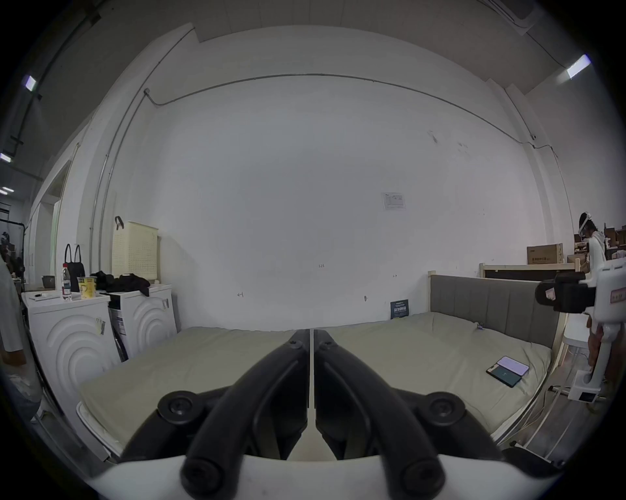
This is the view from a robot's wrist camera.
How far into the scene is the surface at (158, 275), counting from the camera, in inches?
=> The camera is 50.8 in from the surface at (158, 275).
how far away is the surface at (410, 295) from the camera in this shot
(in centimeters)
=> About 142.3 cm.
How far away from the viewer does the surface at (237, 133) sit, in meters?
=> Somewhere near 1.434 m.
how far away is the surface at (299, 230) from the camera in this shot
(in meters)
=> That's 1.406 m.
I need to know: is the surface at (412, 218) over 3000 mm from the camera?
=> no
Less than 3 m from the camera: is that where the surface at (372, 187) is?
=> yes
